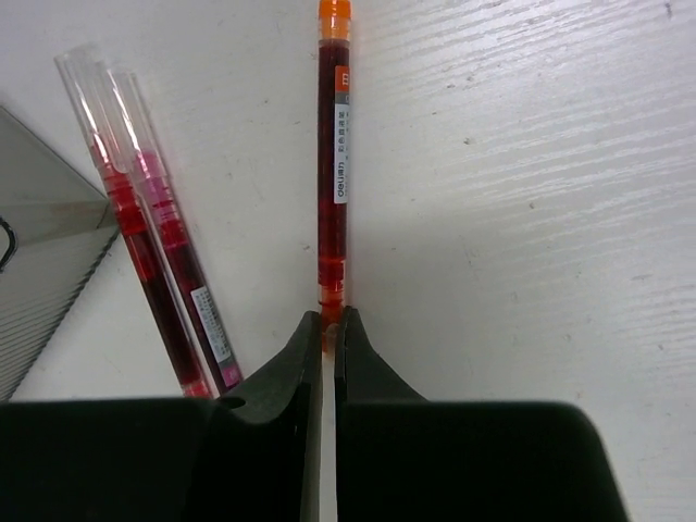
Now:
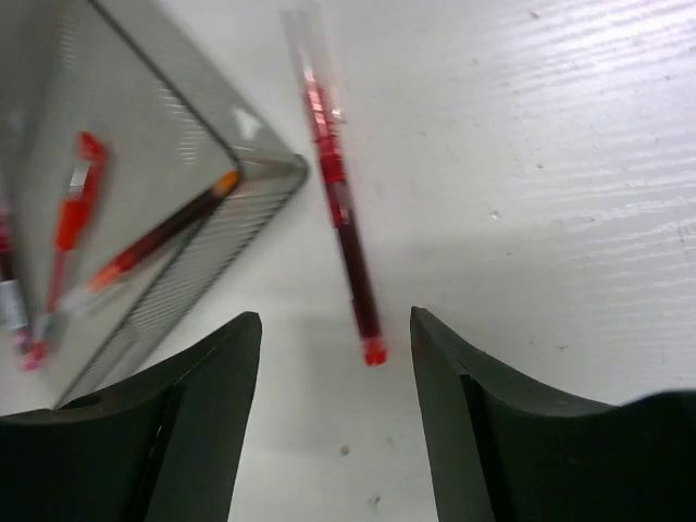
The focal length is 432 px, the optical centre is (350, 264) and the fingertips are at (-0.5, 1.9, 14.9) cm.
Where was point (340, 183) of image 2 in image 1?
[140, 235]
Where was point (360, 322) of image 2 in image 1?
[180, 371]
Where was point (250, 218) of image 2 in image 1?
[63, 279]
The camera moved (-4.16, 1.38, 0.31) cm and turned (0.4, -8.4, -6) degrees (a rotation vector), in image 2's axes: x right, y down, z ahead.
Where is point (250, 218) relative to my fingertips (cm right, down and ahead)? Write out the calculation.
Match in image 1: (63, 279)
Lens distortion: small
Without the rotation = (63, 279) rotated by (-0.4, 8.4, 6) degrees = (146, 256)
Shift in x = 146 - 250 = -104 px
Pixels from centre = 146 - 350 = -204 px
Depth = (focal length × move right - pixels from centre × move ahead) / shift = (432 × (-4.16) - (-204) × 0.31) / (-104) = (-1797.12 - (-63.24)) / (-104) = -1733.88 / (-104) = 16.7 cm
Right of the camera = (x - centre x) × depth / focal length = (250 - 350) × 16.7 / 432 = -3.9 cm
Down from the camera = (y - centre y) × depth / focal length = (218 - 264) × 16.7 / 432 = -1.8 cm
From the fingertips = (right, down, depth) - fingertips = (-3.9, -1.8, 16.7) - (-0.5, 1.9, 14.9) = (-3.4, -3.7, 1.8) cm
Between the fingers? no
